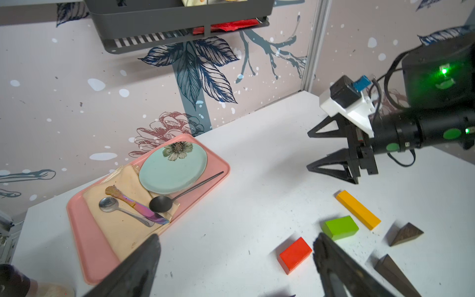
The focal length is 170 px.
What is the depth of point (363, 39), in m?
0.641
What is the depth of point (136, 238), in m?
0.361
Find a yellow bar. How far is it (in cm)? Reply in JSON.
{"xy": [365, 215], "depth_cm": 38.0}
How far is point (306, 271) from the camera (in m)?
0.323
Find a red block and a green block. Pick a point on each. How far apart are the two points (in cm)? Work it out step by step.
Red block: pixel (297, 252), depth: about 32.2 cm
Green block: pixel (340, 228), depth: about 35.0 cm
Difference across the image: about 10.4 cm
Depth difference = 35.0 - 32.2 = 2.8 cm
Straight-line distance = sqrt(difference across the image^2 + depth difference^2) = sqrt(10.4^2 + 2.8^2) = 10.8 cm
